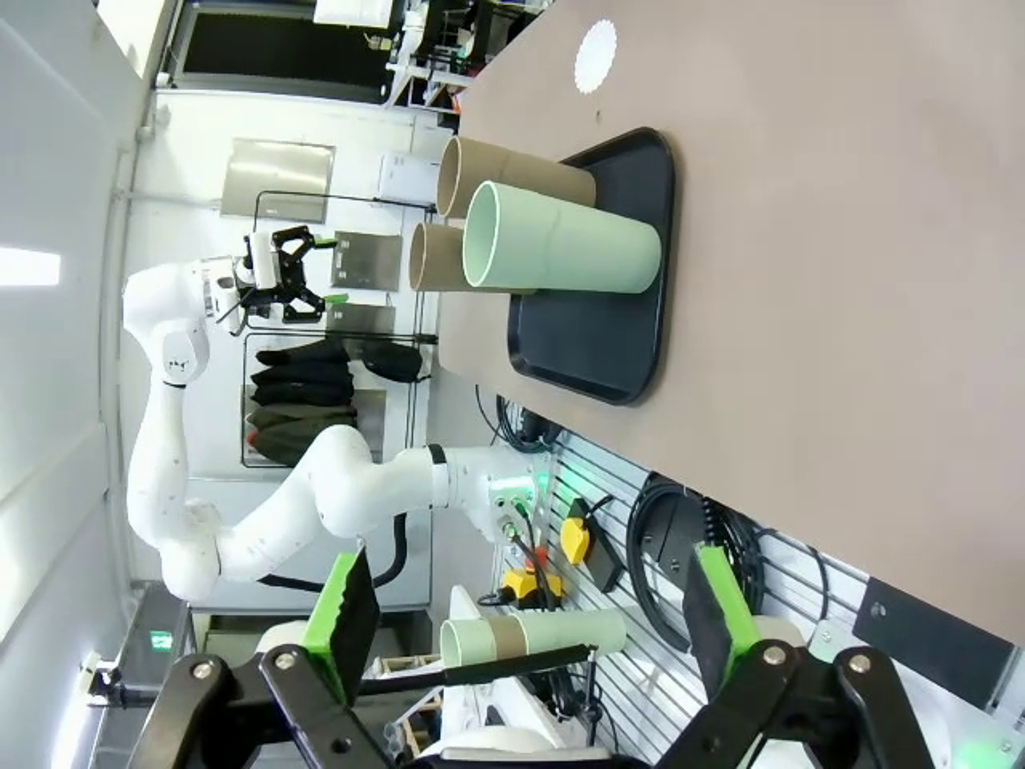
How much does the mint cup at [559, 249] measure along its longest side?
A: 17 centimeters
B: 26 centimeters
A

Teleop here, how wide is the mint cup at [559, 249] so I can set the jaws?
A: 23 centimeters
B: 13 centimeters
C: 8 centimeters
C

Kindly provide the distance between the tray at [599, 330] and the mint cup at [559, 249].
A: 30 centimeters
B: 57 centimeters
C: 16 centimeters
C

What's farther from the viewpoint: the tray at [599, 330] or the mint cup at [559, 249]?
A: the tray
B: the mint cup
A

